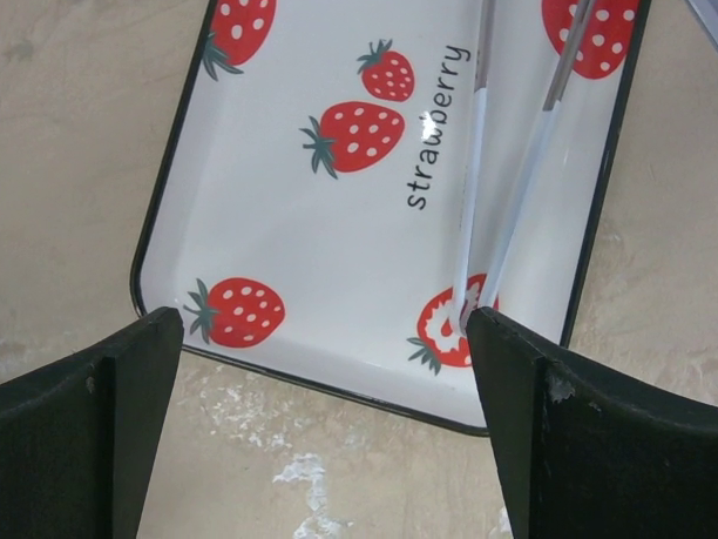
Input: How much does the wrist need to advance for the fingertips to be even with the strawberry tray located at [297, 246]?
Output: 0.129 metres.
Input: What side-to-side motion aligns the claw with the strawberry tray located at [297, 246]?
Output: Left by 0.019 metres.
